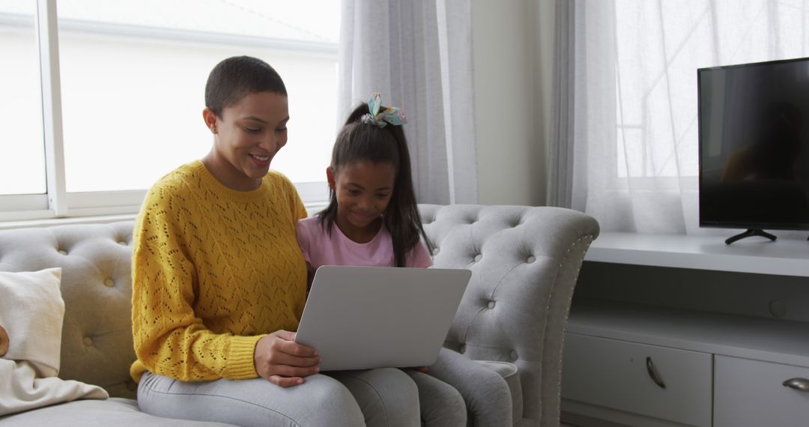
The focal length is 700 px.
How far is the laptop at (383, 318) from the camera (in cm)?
118.0
